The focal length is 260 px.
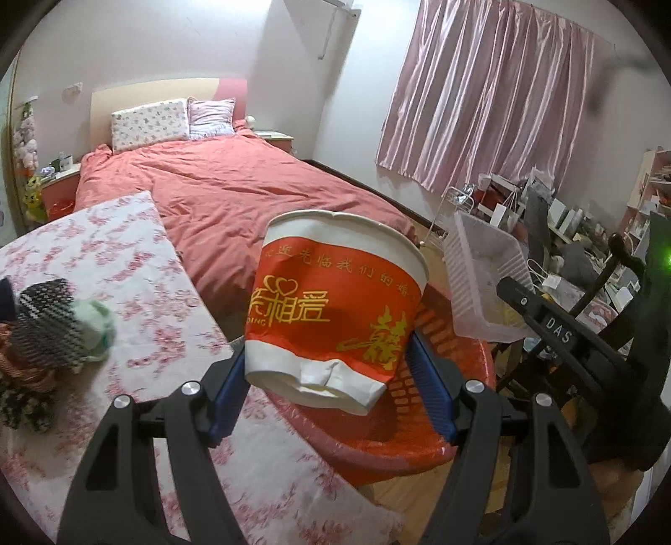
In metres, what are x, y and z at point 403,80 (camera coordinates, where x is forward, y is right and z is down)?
(1.940, 0.668, -1.899)

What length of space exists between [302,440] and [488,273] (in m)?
0.200

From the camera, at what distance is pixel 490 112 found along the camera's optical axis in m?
1.541

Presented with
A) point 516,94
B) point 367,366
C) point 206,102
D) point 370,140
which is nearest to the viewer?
point 367,366

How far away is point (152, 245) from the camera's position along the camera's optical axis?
10.34 inches

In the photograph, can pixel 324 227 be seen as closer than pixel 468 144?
Yes

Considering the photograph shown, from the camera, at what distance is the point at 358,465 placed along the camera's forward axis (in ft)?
0.489

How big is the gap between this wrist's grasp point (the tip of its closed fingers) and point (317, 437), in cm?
8.8

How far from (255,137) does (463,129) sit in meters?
1.795

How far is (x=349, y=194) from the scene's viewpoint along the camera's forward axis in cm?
123.1

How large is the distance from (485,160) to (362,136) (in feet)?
4.536

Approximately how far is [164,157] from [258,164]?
2.156ft

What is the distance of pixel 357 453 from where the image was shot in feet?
0.512

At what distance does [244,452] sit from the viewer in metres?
0.133

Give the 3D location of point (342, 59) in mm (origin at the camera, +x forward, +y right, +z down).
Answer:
(2316, 86, -2602)

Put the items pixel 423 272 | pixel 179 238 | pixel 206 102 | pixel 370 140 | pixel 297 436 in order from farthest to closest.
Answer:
pixel 370 140 → pixel 206 102 → pixel 179 238 → pixel 297 436 → pixel 423 272

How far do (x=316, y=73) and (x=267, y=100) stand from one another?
0.725m

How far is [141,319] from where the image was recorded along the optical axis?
18.5 cm

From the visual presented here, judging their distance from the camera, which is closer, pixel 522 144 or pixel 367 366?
pixel 367 366

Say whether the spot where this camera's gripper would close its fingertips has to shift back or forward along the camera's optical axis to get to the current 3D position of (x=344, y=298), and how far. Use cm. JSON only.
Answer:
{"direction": "back", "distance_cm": 3.0}

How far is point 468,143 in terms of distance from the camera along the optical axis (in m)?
1.811

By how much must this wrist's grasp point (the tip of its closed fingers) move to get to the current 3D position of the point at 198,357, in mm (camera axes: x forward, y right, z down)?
(48, -109, 31)

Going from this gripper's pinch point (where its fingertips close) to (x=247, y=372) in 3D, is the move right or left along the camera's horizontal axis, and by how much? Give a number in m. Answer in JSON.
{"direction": "left", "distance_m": 0.032}

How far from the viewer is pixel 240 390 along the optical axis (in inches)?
3.35

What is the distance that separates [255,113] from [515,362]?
9.474 ft

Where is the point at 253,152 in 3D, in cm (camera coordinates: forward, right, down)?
(155.7, -55.5, -82.9)
